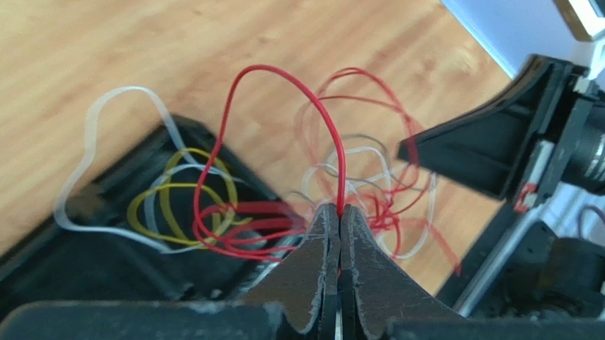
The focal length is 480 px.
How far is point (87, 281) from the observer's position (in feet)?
1.560

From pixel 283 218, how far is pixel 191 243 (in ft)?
0.342

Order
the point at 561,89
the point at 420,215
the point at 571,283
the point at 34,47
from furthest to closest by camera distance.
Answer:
the point at 420,215, the point at 34,47, the point at 571,283, the point at 561,89

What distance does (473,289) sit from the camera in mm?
588

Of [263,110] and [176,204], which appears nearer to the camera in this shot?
[176,204]

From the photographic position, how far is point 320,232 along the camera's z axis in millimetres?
116

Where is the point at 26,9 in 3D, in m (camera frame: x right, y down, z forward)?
(-0.292, -0.171, 0.525)

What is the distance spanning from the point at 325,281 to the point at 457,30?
2.217 ft

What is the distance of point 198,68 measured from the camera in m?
0.561

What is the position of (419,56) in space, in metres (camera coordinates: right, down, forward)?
(0.165, -0.159, 0.652)

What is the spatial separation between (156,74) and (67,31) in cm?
10.1

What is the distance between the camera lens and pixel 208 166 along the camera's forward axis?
48.6cm

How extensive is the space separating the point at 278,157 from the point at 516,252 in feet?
1.104

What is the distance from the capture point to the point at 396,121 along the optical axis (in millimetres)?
616

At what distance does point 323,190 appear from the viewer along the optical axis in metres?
0.565

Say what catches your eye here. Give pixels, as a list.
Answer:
- red cable [294, 79]

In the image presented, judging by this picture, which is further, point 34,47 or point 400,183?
point 400,183

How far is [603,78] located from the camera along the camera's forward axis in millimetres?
655
